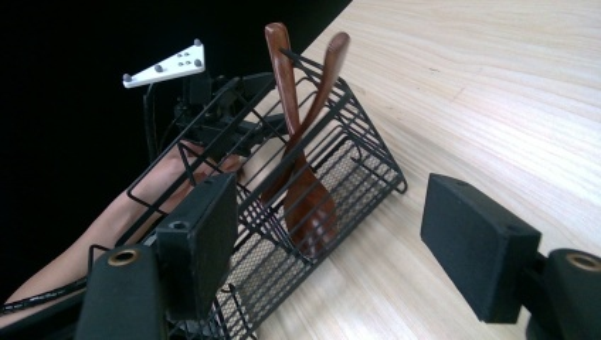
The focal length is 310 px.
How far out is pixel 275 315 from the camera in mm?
280

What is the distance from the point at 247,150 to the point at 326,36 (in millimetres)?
268

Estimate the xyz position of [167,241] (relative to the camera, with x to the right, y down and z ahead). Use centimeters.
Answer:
(-2.8, 1.5, 6.6)

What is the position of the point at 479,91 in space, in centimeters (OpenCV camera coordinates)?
(16.4, -7.1, 27.9)

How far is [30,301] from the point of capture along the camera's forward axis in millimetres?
327

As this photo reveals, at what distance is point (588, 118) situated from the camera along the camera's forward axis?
21.9 centimetres

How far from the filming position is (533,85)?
0.830 ft

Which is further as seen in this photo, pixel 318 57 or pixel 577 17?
pixel 318 57

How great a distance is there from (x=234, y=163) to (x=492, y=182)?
272 mm

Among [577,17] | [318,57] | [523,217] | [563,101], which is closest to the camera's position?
[523,217]

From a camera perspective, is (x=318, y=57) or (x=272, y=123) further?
(x=318, y=57)

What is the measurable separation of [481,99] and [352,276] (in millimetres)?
193

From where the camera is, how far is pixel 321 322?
253mm

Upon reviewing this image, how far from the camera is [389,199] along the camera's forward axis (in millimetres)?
275

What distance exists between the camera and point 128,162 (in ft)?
3.265

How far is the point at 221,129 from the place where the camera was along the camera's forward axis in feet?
1.014

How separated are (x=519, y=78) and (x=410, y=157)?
11.2 cm
